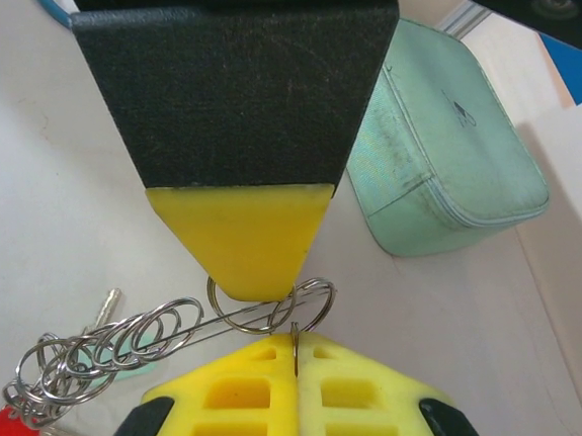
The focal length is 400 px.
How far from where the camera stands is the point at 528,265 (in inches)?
23.39

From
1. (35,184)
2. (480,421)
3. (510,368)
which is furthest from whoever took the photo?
(510,368)

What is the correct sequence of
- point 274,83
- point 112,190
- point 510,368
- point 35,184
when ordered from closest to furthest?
point 274,83 → point 35,184 → point 112,190 → point 510,368

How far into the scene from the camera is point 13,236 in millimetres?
224

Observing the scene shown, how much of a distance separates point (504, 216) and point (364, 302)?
0.527ft

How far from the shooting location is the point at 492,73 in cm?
70.2

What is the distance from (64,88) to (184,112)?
0.885ft

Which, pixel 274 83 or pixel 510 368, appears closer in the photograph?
pixel 274 83

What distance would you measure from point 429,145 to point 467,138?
0.073m

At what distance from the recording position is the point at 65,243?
0.238 m

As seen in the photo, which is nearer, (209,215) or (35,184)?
(209,215)

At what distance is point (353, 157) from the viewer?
405 mm

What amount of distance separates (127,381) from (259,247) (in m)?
0.191

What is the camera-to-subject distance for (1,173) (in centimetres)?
23.4

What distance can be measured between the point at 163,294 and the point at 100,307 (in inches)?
1.50

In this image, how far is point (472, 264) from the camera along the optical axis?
0.480 metres

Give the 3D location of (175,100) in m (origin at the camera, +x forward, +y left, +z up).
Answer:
(0.061, 0.018, 0.018)

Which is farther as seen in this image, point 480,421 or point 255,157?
point 480,421

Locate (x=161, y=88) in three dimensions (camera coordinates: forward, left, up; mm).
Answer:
(60, 20, 20)

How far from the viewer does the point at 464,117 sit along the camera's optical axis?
430 millimetres

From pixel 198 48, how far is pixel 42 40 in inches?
11.94

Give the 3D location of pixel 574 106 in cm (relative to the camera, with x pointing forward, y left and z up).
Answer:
(58.5, -42.2, 16.6)

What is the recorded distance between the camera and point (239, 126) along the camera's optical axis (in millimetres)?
64
